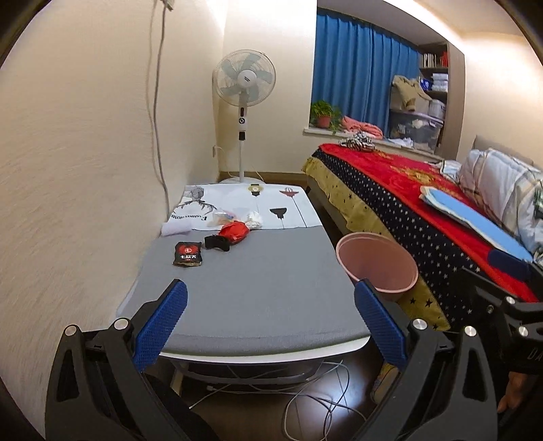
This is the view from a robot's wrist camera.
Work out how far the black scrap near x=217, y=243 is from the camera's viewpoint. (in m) Roughly 0.498 m.
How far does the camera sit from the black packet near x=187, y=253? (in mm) Roughly 460 mm.
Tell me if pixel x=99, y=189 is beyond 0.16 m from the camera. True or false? True.
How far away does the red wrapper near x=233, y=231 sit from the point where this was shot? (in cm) Roughly 52.9 cm.
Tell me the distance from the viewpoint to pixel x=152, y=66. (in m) Roughly 0.348 m.
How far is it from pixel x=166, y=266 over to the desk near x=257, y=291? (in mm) Roughly 217 mm.
